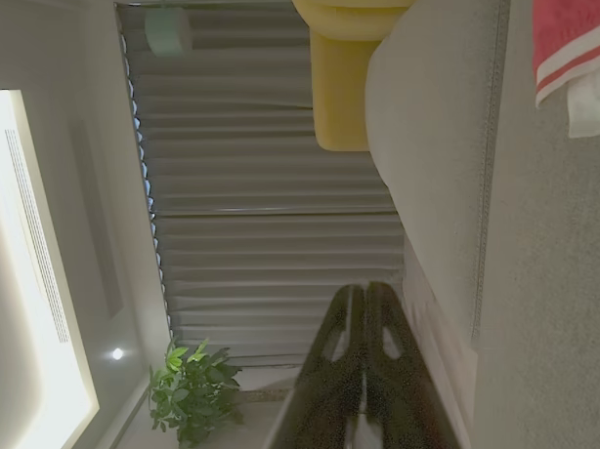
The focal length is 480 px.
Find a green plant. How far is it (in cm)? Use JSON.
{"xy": [192, 408], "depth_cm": 339.8}
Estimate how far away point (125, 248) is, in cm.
385.9
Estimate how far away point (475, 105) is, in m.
0.567
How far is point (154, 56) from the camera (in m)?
3.381
